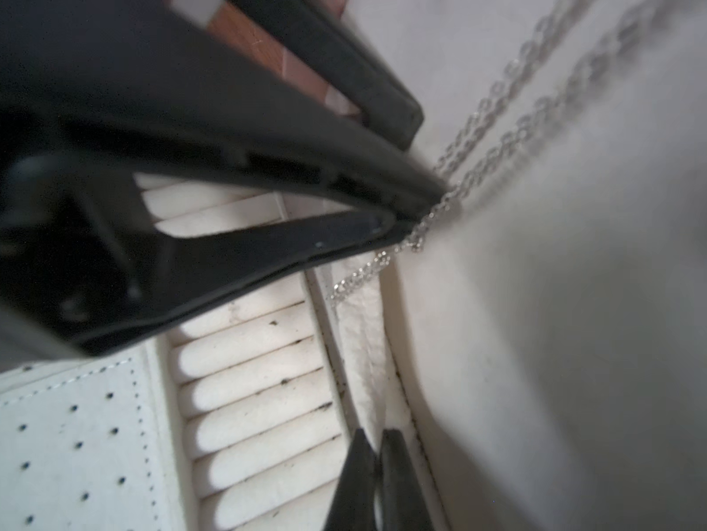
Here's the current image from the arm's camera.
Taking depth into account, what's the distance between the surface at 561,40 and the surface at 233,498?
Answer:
About 20.3 centimeters, straight-line.
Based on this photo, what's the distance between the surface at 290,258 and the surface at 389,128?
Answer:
4.2 centimeters
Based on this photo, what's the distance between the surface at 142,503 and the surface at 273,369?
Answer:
Best guess: 8.3 centimeters.
